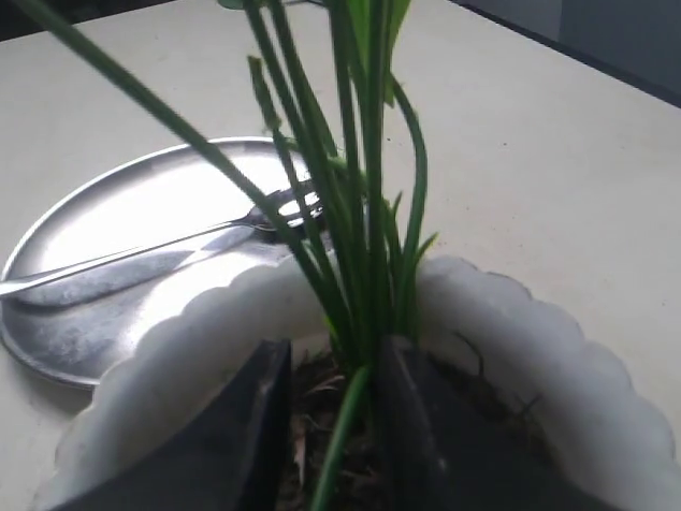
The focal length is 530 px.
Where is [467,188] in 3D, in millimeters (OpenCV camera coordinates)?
(72, -38, 298)

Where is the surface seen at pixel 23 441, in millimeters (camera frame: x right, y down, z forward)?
(-128, 75, 219)

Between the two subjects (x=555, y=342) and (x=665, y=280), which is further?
(x=665, y=280)

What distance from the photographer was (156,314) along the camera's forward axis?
10.13 inches

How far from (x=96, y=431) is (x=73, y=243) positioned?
20.8 cm

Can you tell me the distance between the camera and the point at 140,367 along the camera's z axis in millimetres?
139

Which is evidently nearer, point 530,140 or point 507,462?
point 507,462

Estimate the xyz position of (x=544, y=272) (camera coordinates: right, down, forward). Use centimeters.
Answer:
(9.3, 0.8, 24.5)

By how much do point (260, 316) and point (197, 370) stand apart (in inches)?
0.93

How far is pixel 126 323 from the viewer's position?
0.841 feet

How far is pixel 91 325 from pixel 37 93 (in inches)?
13.41

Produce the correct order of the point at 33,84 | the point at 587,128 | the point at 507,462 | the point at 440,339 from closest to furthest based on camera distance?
the point at 507,462, the point at 440,339, the point at 587,128, the point at 33,84

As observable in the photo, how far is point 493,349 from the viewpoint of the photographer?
13.5cm

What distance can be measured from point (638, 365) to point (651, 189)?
0.113 m

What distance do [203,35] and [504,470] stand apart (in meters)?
0.564

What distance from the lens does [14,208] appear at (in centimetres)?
35.4

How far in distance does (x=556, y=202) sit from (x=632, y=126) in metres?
0.089

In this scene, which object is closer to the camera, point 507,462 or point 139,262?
point 507,462

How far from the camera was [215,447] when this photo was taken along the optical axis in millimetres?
75

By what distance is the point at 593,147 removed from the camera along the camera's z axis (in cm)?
30.8

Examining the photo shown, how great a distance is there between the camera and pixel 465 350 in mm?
141

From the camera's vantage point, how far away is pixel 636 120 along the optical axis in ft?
1.055

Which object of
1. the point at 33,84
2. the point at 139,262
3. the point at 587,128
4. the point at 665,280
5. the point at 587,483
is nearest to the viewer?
the point at 587,483
